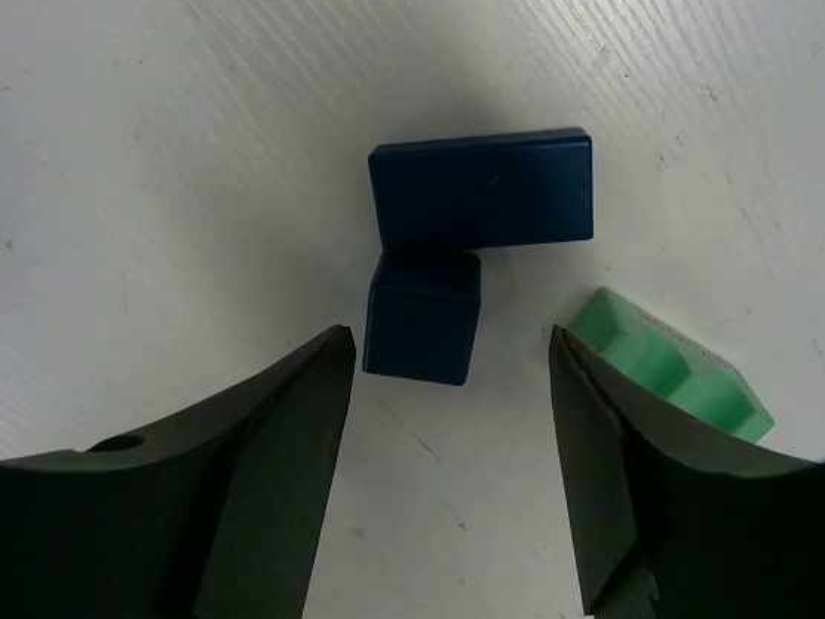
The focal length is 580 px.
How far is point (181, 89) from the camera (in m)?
0.160
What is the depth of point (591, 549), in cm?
9.8
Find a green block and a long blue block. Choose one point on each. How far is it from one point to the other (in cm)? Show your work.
Green block: at (675, 368), depth: about 16.9 cm
Long blue block: at (481, 189), depth: about 15.7 cm
Offset across the image: about 7.6 cm
Depth offset = 16.9 - 15.7 = 1.2 cm
Straight-line distance = sqrt(offset across the image^2 + depth offset^2) = sqrt(7.6^2 + 1.2^2) = 7.7 cm
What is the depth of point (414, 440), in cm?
21.2
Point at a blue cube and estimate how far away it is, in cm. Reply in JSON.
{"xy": [423, 316], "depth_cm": 15.7}
